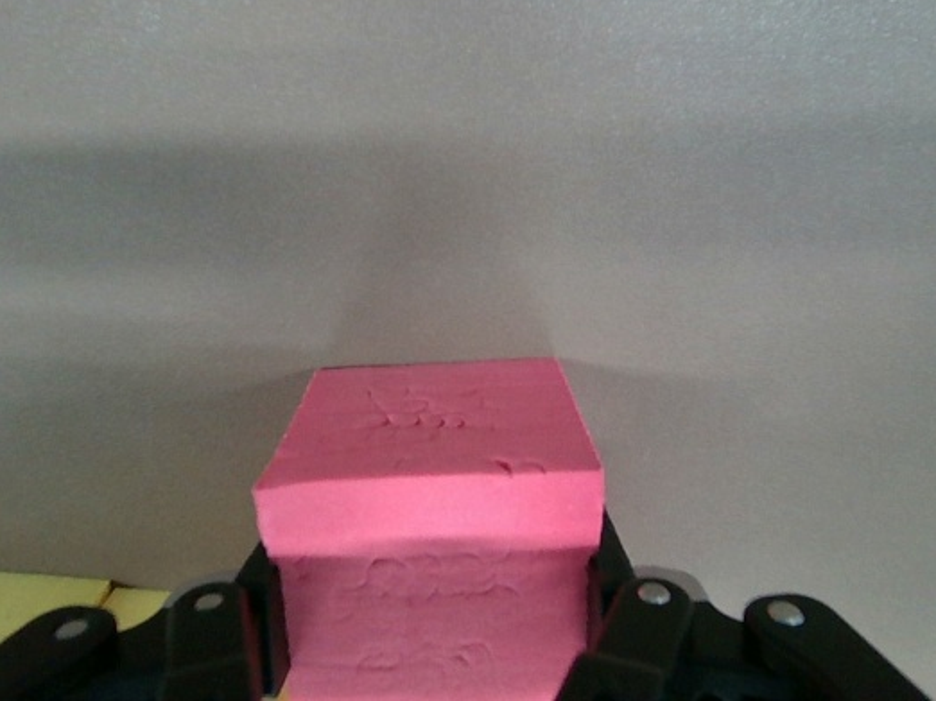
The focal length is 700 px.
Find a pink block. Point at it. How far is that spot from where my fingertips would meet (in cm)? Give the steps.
Where the fingertips would meet: at (444, 526), depth ≈ 16.4 cm
Pink block: at (433, 493), depth ≈ 12.2 cm
Forward = object depth - fingertip depth = 12.2 - 16.4 = -4.2 cm
Right of the fingertips ≈ 0.1 cm
Down from the fingertips ≈ -2.1 cm
Distance = √(forward² + right² + down²) = √((-4.2)² + 0.1² + (-2.1)²) = 4.7 cm
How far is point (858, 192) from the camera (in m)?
0.17
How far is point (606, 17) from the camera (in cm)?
15.5
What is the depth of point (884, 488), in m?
0.19
